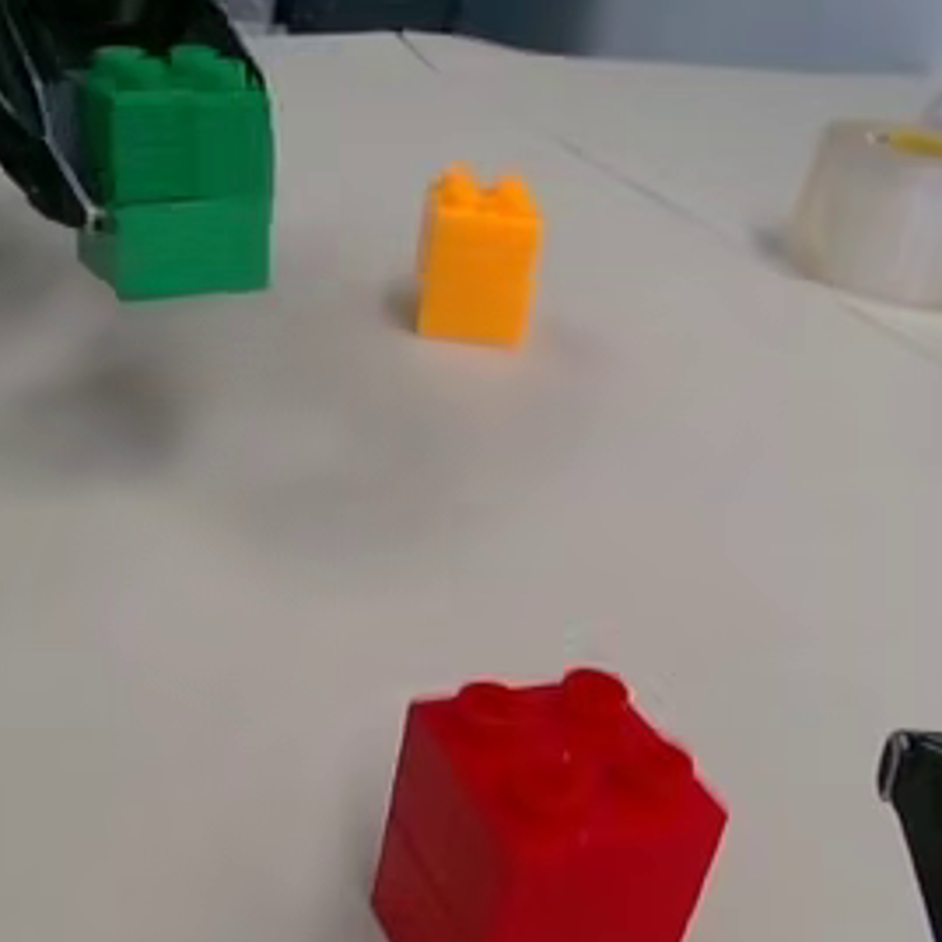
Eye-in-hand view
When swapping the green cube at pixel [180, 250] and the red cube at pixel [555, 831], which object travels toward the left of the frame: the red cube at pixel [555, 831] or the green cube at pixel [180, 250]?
the red cube
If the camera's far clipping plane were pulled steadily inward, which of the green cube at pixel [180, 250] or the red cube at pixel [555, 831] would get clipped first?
the green cube
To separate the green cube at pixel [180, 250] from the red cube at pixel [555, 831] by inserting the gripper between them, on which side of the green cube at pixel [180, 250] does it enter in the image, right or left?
right
